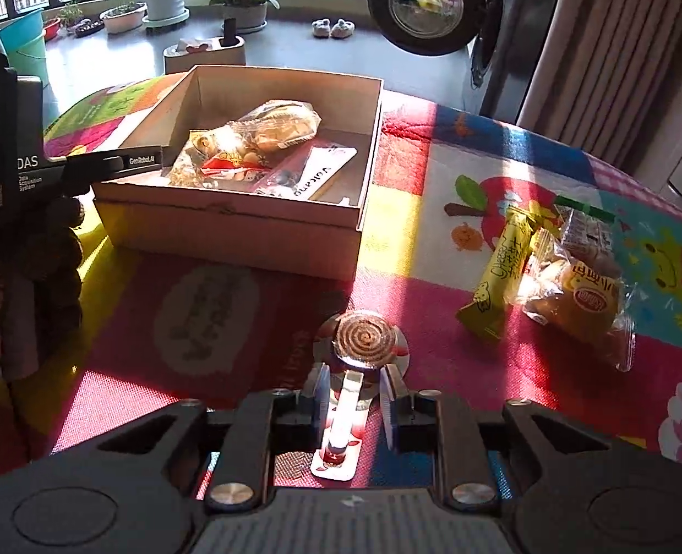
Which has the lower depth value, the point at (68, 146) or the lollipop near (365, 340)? the lollipop near (365, 340)
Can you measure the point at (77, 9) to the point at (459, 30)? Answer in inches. around 110.0 in
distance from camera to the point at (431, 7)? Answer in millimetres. around 1449 mm
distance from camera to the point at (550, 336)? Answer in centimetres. around 27.3 cm
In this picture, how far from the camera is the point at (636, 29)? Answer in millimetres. around 549 mm
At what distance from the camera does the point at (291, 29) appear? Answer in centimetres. around 206.2 cm
